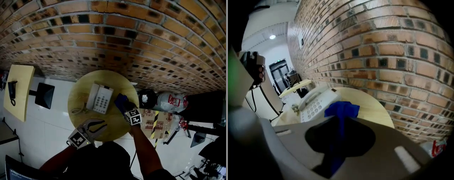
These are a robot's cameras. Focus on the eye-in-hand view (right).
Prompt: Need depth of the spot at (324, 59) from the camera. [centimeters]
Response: 44.3 centimeters

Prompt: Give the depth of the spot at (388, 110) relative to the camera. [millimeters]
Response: 267 millimeters

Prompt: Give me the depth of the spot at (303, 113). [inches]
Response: 7.9 inches

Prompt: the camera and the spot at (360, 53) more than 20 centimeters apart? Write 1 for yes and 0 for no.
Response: 1

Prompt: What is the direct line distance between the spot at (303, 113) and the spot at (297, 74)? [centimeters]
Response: 286.8 centimeters

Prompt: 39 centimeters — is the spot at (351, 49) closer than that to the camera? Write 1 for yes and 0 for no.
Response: 1

